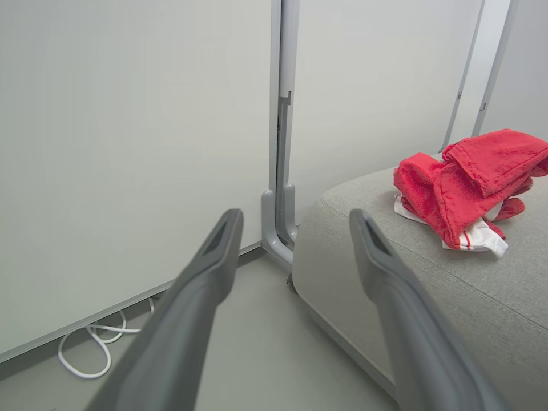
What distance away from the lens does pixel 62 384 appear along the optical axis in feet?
1.874

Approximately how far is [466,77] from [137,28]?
4.354ft

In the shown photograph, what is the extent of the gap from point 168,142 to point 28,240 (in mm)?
285

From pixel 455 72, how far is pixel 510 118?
0.320 meters

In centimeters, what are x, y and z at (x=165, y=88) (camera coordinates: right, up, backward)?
(-20.1, 21.9, -53.4)

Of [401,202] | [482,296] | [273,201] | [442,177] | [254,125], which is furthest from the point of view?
[273,201]

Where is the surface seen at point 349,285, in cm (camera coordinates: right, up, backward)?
(12.7, -13.5, -46.4)

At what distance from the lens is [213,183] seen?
2.222ft

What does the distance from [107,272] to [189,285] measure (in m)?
0.631

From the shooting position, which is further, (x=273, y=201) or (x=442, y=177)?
(x=273, y=201)

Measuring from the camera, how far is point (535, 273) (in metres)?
0.303

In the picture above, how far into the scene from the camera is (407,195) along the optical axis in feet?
1.352

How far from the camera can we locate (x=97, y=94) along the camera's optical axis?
479 millimetres

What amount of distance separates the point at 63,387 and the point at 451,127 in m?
1.654

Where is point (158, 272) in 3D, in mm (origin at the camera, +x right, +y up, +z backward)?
(-264, -155, -682)

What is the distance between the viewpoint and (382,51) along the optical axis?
82.7 cm

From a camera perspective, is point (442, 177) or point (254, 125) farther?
point (254, 125)

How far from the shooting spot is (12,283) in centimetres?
51.4

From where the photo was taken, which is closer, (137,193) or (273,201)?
(137,193)

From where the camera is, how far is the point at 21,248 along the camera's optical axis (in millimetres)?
501

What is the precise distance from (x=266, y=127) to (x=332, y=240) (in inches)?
14.06

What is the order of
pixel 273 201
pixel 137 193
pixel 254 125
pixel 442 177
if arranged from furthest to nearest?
pixel 273 201 > pixel 254 125 > pixel 137 193 > pixel 442 177

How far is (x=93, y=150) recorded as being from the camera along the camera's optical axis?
1.667 ft
